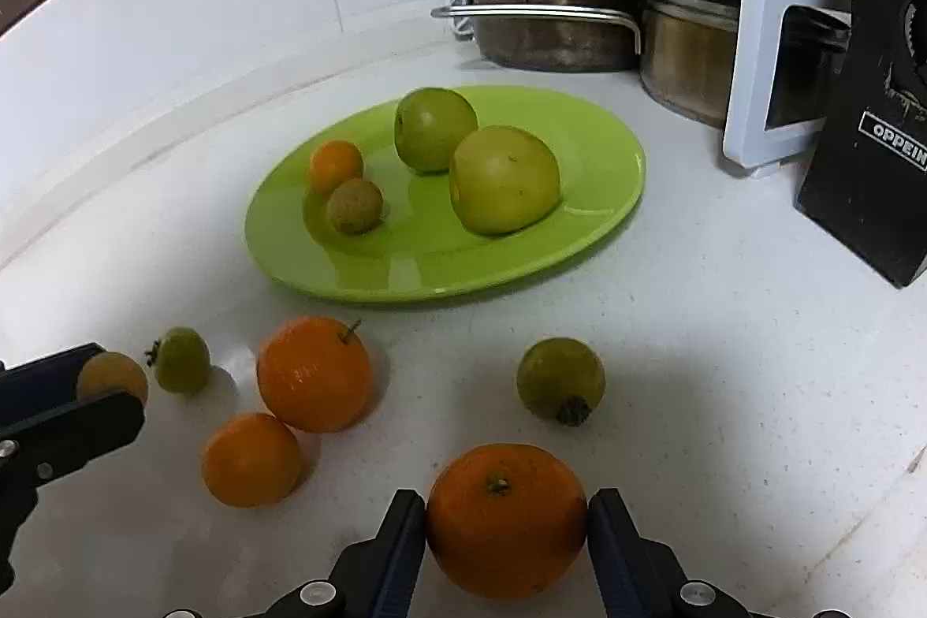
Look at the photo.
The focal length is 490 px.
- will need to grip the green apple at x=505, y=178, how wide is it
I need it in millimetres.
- Probably around 48 mm.
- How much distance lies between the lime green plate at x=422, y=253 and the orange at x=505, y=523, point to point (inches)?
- Somewhere around 5.8 in.
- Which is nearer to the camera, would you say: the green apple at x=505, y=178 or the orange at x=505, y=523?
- It's the orange.
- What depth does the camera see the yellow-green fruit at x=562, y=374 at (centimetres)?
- About 15.0 cm.
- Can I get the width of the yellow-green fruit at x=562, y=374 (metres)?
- About 0.029 m.
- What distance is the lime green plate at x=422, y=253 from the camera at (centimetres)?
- Somewhere near 21.8 cm.
